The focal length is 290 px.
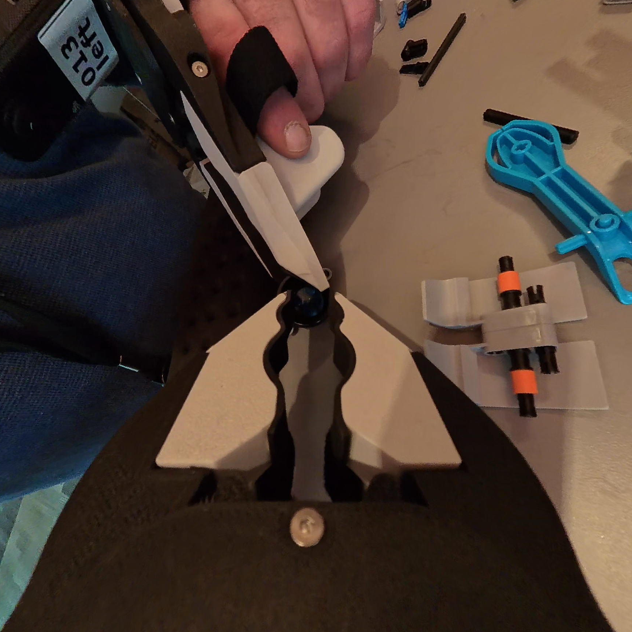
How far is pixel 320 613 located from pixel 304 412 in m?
0.127

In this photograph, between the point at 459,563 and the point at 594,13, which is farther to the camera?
the point at 594,13

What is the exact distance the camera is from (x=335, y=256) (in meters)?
0.190

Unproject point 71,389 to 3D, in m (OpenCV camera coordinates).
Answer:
(-0.156, 0.047, 0.184)

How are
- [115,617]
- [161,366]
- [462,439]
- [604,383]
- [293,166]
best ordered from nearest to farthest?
[115,617] < [462,439] < [604,383] < [293,166] < [161,366]

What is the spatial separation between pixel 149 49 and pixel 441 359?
171mm

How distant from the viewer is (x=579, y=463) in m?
0.100

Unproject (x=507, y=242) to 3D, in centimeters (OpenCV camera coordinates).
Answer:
(8.7, -3.3, 13.6)

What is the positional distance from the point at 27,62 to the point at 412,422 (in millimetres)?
200

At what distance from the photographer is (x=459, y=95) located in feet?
0.582

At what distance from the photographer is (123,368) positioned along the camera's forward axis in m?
0.207

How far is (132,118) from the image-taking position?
56.42 inches

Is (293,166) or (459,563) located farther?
(293,166)

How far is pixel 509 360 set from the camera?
0.119 metres

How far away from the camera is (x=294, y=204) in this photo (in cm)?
14.0

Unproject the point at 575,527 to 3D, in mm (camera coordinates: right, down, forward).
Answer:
(84, 69, 95)

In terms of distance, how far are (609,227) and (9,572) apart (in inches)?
153.93

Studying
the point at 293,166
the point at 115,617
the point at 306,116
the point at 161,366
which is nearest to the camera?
the point at 115,617

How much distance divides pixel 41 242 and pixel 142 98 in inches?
72.49

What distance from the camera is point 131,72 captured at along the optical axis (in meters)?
0.178

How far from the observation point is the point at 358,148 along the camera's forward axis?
0.692 ft

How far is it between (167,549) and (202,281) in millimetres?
206

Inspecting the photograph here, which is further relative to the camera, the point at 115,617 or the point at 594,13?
the point at 594,13
